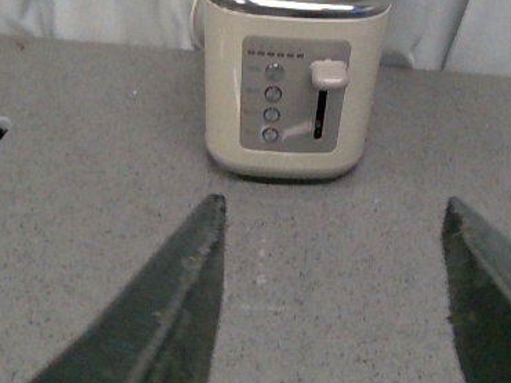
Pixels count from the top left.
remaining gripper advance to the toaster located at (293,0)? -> 31.8 cm.
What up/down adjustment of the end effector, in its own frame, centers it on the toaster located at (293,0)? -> Down by 6.7 cm.
